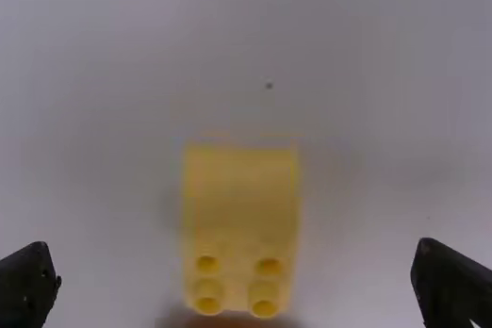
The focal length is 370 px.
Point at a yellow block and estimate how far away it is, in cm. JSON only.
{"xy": [241, 191], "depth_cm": 9.6}
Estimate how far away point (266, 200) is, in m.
0.10
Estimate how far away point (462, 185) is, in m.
0.11
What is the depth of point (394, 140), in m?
0.10
